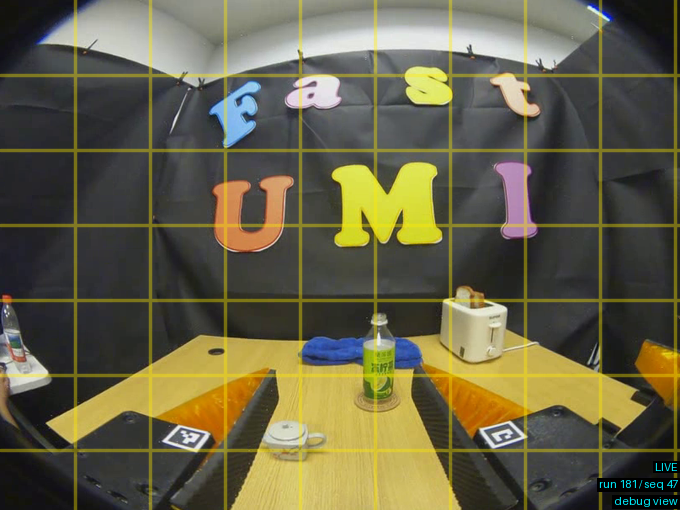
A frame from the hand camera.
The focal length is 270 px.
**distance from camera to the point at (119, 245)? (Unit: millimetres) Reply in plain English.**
Approximately 720 mm.

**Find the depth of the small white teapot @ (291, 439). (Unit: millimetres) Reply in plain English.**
I'd say 255 mm.

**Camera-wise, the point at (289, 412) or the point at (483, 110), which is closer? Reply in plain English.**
The point at (289, 412) is nearer.

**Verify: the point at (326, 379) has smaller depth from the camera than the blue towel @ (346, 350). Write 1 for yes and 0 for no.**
1

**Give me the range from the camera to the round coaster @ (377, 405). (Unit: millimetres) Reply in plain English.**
It's roughly 428 mm from the lens.

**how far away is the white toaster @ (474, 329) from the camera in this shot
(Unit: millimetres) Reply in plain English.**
It's roughly 551 mm from the lens.

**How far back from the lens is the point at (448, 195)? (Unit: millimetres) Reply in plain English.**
Depth: 771 mm.

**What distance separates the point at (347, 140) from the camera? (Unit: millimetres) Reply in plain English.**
Estimated at 840 mm.

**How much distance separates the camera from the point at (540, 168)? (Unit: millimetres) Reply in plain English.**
About 693 mm from the camera.

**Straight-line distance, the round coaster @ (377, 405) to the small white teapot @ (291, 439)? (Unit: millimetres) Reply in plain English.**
About 224 mm.

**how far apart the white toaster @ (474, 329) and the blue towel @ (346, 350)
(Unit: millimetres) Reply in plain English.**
roughly 327 mm

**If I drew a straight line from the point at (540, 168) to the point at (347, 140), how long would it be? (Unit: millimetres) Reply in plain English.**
~689 mm

